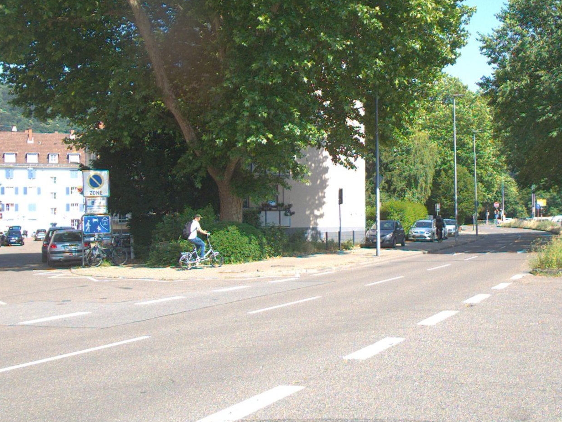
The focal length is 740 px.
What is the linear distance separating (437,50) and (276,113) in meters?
6.77

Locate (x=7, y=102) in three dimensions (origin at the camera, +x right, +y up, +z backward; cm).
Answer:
(-1238, 466, -3385)

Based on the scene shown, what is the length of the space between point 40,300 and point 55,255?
13.4 metres

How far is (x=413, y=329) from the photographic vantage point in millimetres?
10073

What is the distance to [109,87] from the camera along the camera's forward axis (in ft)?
99.7

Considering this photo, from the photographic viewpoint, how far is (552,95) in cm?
3108

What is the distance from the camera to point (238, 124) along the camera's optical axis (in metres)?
24.3

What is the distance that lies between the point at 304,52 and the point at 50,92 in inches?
468

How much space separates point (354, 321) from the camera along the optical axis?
36.5 ft

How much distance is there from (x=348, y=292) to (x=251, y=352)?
7.54 meters

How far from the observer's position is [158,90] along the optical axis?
1113 inches

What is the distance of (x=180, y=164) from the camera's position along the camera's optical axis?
30.7 m

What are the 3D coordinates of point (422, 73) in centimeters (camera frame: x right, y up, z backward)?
(552, 511, -2849)

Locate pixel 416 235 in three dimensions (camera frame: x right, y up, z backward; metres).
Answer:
(9.59, -1.68, -51.65)

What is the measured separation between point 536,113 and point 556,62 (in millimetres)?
2673

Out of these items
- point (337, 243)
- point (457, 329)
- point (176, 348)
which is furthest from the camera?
point (337, 243)

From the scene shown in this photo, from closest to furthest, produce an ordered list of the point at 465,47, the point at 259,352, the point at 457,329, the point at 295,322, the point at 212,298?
the point at 259,352 → the point at 457,329 → the point at 295,322 → the point at 212,298 → the point at 465,47

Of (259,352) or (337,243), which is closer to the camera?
(259,352)

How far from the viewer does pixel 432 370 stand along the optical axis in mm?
7378

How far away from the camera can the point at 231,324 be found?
11228mm

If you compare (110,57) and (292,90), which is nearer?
(292,90)

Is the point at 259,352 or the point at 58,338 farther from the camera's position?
the point at 58,338

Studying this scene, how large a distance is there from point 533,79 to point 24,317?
29.5m
